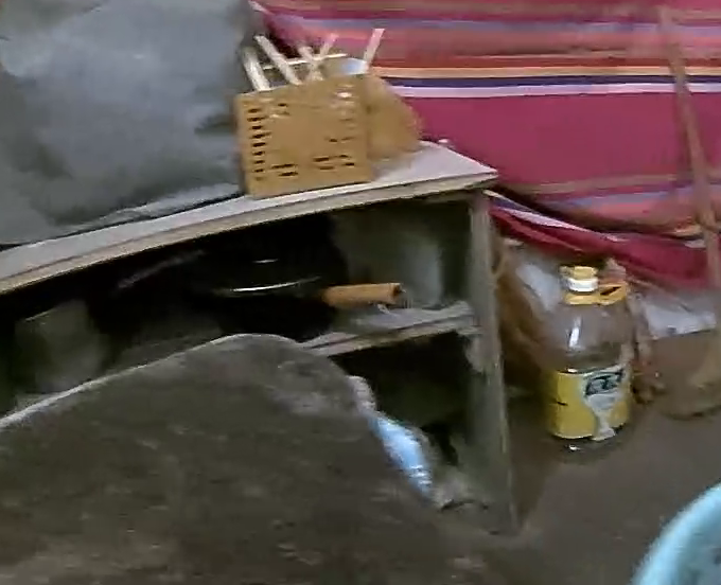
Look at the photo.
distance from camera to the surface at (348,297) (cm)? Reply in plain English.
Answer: The depth is 77 centimetres.
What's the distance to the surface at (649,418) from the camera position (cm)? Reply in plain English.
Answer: 117 centimetres from the camera.
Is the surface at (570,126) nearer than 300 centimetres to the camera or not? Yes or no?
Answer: yes
